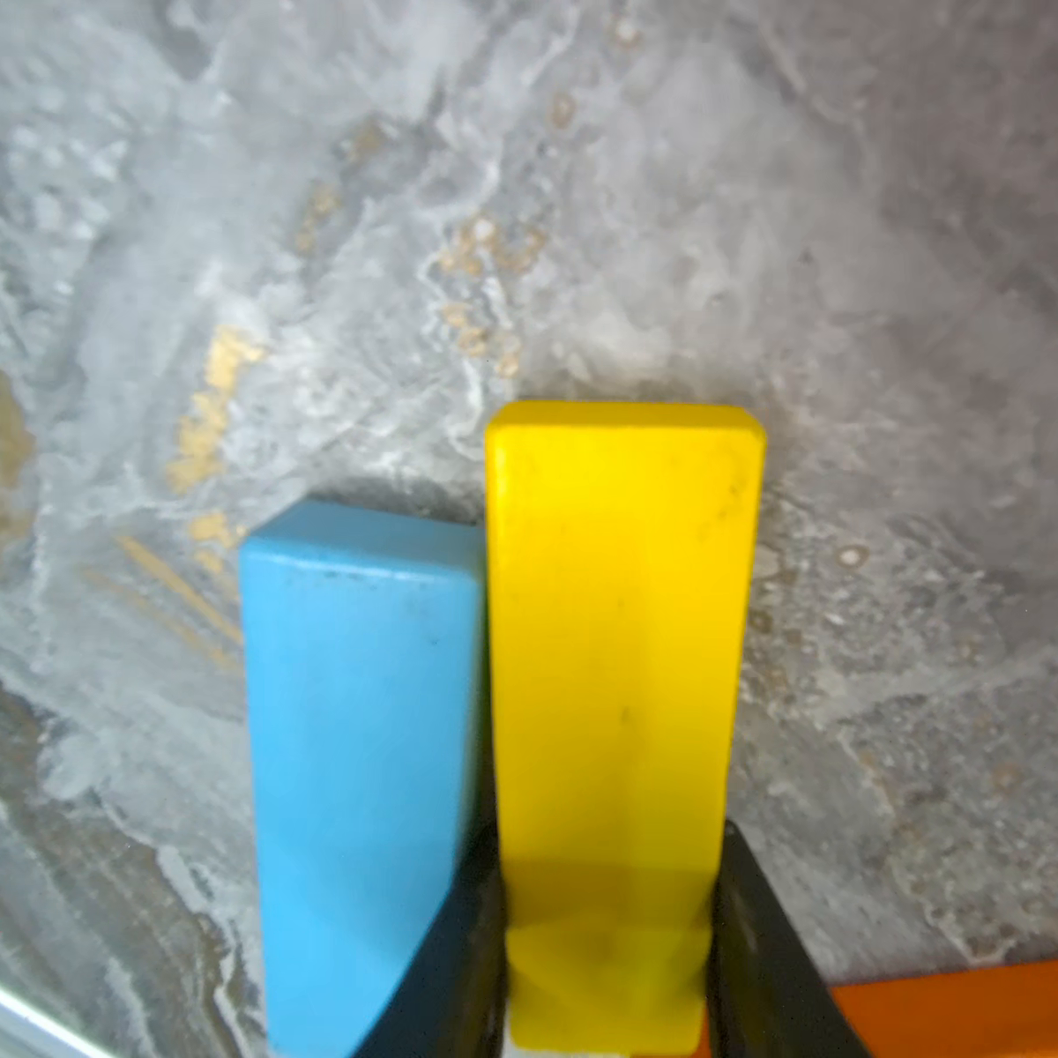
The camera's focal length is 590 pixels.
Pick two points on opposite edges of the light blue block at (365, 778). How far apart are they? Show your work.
Physical size ≈ 2.8 cm
Endpoints: (253, 780), (476, 777)
Apparent size = √((476 − 253)² + (780 − 777)²) = 223 px
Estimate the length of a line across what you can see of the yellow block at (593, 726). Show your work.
Physical size ≈ 2.9 cm
Endpoints: (494, 723), (731, 732)
Apparent size = √((731 − 494)² + (732 − 723)²) = 237 px
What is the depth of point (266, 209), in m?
0.069
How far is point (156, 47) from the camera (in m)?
0.064
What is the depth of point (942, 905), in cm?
10.1
